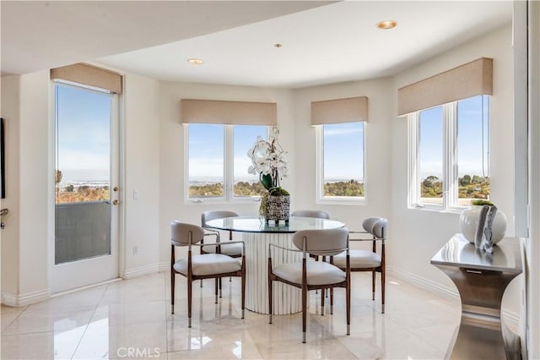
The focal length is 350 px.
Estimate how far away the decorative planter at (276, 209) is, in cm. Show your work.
Opposite edges: (263, 206), (290, 206)
True span ≈ 24.8 cm
Span in the image = 290 - 263 = 27 px
Depth = focal length · true span / span in the image = 350 · 24.8 / 27 = 321.5 cm
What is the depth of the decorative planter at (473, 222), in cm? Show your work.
Opposite edges: (460, 224), (507, 224)
True span ≈ 29.5 cm
Span in the image = 507 - 460 = 47 px
Depth = focal length · true span / span in the image = 350 · 29.5 / 47 = 219.7 cm
